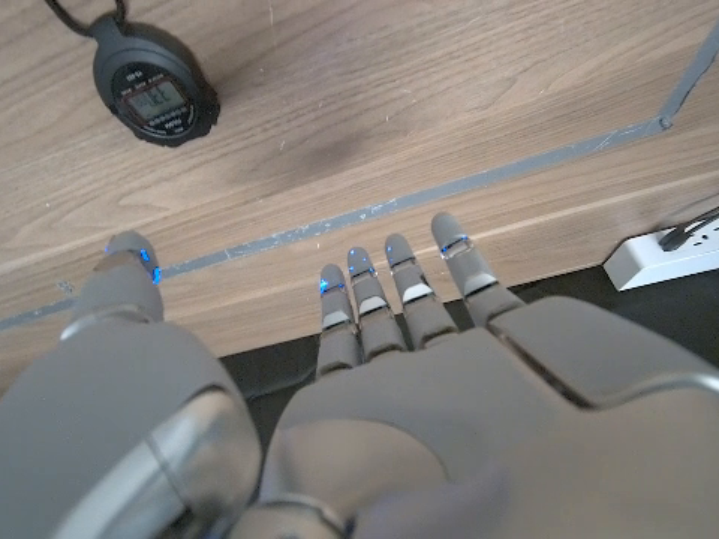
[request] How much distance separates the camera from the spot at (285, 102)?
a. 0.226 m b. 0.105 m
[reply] a
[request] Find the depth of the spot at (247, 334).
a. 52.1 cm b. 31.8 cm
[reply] a
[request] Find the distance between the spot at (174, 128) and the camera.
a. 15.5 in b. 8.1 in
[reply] b
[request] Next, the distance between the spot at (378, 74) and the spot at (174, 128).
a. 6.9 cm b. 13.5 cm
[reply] b
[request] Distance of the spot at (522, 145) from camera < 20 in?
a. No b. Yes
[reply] b
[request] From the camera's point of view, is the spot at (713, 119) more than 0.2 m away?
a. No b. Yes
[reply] b
